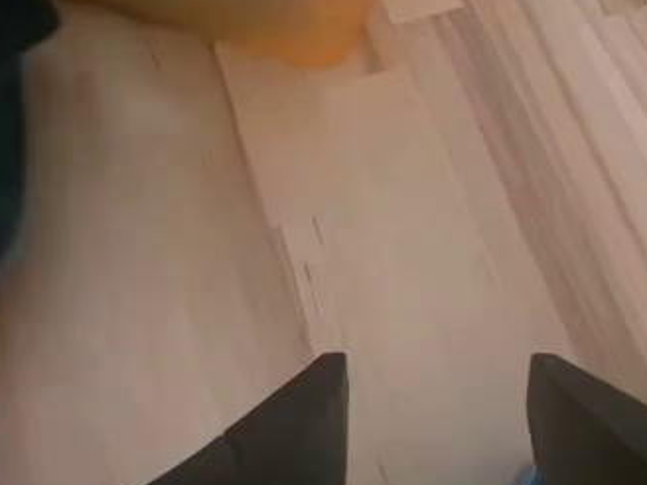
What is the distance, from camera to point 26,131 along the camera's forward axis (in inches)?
13.34

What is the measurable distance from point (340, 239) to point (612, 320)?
131mm

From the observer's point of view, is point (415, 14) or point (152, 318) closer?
point (152, 318)

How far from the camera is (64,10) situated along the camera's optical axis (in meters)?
0.367

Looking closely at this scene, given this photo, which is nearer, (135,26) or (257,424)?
(257,424)

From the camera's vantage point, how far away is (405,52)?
0.340 meters

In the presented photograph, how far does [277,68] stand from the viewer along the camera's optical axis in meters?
0.343

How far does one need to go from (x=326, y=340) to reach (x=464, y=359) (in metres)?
0.062

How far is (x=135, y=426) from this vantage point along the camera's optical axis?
0.280 meters

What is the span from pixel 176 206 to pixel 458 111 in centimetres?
14.8

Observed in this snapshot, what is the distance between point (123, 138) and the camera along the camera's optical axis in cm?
33.4

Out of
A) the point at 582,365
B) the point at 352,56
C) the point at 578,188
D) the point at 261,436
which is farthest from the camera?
the point at 352,56

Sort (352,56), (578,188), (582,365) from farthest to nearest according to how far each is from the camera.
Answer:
(352,56), (578,188), (582,365)

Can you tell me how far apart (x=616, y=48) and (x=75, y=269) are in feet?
0.968

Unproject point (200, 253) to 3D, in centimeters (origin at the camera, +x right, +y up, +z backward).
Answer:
(-5.7, -0.5, -30.7)

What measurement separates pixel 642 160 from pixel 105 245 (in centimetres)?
26.4

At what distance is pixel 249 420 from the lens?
0.078m

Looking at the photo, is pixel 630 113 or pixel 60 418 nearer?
pixel 60 418

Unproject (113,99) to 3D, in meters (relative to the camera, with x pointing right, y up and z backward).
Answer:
(-0.106, 0.073, -0.343)

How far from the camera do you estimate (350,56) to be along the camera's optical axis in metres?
0.342

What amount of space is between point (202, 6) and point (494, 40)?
151mm

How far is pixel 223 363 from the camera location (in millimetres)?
286

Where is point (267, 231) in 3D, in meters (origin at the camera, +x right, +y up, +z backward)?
(-0.026, 0.005, -0.308)
